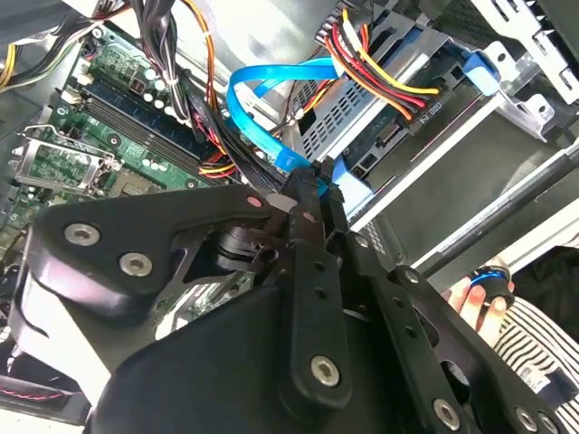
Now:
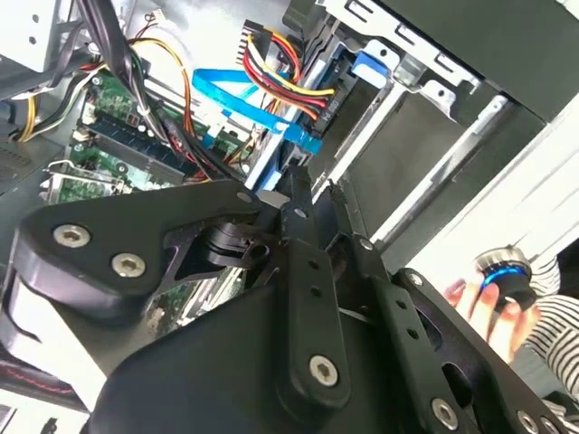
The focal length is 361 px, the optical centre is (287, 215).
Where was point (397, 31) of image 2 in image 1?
[535, 36]
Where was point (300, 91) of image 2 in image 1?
[396, 85]
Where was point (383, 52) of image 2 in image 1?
[501, 57]
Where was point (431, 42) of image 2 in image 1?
[565, 55]
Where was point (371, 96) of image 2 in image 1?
[466, 103]
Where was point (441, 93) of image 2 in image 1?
[541, 109]
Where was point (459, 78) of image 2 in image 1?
[575, 96]
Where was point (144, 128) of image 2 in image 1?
[151, 98]
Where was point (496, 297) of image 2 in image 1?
[482, 298]
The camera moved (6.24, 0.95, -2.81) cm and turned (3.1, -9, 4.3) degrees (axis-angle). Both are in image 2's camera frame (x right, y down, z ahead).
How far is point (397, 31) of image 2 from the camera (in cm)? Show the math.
In image 1: (535, 36)
Lens distortion: small
With the camera's turn undone = (535, 36) rotated by (-3.1, 9, -4.3) degrees = (604, 17)
Parallax in x = 604 - 397 = 207 px
Pixels from centre = 604 - 287 = 317 px
Depth = (focal length × move right - pixels from centre × move ahead) / parallax = (361 × 6.24 - 317 × (-2.81)) / 207 = (2252.64 - (-890.77)) / 207 = 3143.41 / 207 = 15.2 cm
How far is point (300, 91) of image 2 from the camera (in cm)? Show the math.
In image 1: (396, 85)
Lens distortion: small
With the camera's turn undone = (396, 85) rotated by (-3.1, 9, -4.3) degrees = (449, 89)
Parallax in x = 449 - 300 = 149 px
Pixels from centre = 449 - 287 = 162 px
Depth = (focal length × move right - pixels from centre × move ahead) / parallax = (361 × 6.24 - 162 × (-2.81)) / 149 = (2252.64 - (-455.22)) / 149 = 2707.86 / 149 = 18.2 cm
